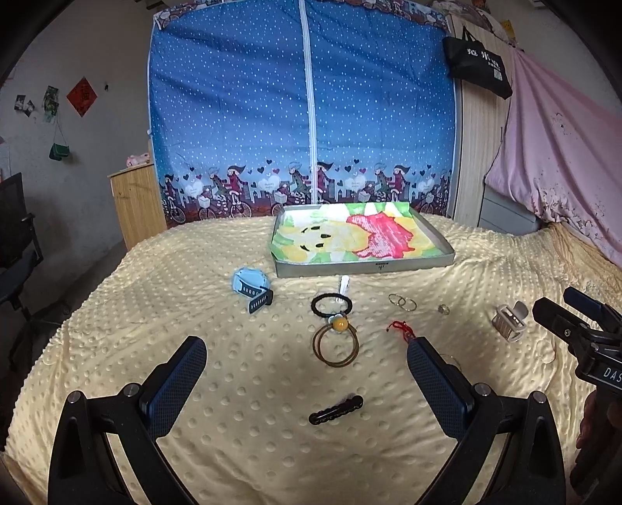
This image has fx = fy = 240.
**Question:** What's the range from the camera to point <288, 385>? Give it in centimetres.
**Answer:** The depth is 23.0 cm.

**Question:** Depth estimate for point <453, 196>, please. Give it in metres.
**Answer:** It's roughly 1.138 m from the lens.

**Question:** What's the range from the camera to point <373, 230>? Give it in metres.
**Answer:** Close to 0.546 m.

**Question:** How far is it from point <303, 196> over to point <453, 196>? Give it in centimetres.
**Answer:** My estimate is 86.7 cm.

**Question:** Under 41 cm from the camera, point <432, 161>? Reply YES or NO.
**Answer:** NO

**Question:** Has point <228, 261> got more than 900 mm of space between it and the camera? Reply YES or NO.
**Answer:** NO

